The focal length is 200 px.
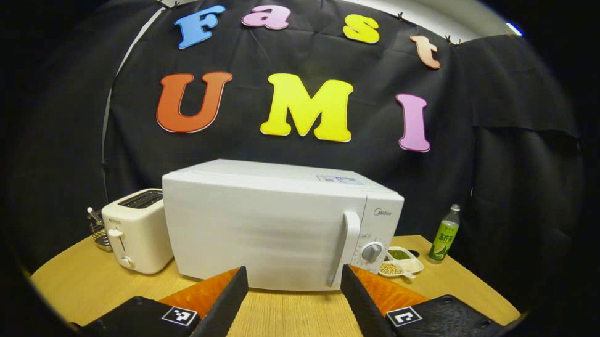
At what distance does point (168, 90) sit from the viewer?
23.14 inches

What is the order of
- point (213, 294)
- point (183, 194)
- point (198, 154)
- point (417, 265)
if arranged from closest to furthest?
point (213, 294), point (183, 194), point (417, 265), point (198, 154)

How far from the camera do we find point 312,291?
32.7 centimetres

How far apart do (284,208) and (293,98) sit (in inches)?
21.06

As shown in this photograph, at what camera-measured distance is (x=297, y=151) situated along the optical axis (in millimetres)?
694

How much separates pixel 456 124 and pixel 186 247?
3.740 feet

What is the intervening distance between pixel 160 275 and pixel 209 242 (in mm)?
193

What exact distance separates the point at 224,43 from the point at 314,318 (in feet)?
3.34

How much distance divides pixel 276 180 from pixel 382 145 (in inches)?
22.11

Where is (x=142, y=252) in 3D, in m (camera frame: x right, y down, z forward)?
(-0.307, 0.174, 0.255)

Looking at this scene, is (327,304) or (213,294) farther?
(327,304)

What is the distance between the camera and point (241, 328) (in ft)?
0.61

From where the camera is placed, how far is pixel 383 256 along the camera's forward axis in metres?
0.31

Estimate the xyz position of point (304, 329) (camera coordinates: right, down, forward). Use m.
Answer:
(0.008, 0.286, 0.210)

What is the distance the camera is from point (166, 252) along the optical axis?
1.056 feet

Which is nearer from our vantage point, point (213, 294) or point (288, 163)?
point (213, 294)

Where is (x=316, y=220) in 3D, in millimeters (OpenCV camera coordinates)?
(24, 88, 285)

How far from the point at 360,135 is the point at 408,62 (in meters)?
0.52

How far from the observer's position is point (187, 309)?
0.213ft

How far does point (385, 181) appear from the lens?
2.364 feet

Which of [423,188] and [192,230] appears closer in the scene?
[192,230]

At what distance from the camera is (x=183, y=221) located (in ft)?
0.87

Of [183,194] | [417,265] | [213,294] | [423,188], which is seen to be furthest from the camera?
[423,188]
